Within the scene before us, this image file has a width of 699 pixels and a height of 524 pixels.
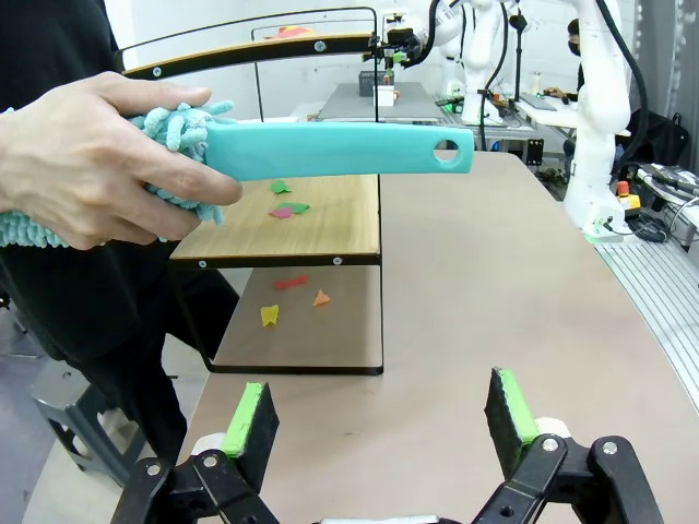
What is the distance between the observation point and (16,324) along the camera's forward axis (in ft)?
5.923

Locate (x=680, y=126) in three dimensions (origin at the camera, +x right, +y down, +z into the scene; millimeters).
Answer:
(2392, -1040, 2035)

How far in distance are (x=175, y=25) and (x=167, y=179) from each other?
2.935 metres

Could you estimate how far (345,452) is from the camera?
0.355 meters

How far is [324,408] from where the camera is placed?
0.400 m

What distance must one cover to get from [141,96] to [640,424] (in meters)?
0.539

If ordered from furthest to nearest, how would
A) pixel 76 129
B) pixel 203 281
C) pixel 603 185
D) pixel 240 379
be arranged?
pixel 603 185 → pixel 203 281 → pixel 240 379 → pixel 76 129

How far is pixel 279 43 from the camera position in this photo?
0.244 metres

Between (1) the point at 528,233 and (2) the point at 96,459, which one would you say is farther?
(2) the point at 96,459

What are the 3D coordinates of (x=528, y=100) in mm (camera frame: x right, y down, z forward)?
(1133, -1085, 2242)

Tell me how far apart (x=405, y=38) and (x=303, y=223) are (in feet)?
2.496

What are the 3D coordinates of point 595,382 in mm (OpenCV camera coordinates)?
(287, 135, 396)

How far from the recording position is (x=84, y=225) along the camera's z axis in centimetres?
18.0

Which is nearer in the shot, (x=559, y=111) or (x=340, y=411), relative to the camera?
(x=340, y=411)

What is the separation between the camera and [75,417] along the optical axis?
0.902 m

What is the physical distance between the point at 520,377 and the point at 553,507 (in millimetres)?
164

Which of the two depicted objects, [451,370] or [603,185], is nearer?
[451,370]

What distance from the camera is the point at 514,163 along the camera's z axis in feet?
3.263

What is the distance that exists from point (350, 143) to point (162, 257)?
1.767 ft

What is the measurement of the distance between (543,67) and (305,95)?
200.5 centimetres

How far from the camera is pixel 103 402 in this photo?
3.316 ft

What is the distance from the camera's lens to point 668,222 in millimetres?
932

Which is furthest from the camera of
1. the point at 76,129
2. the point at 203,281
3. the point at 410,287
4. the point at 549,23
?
the point at 549,23
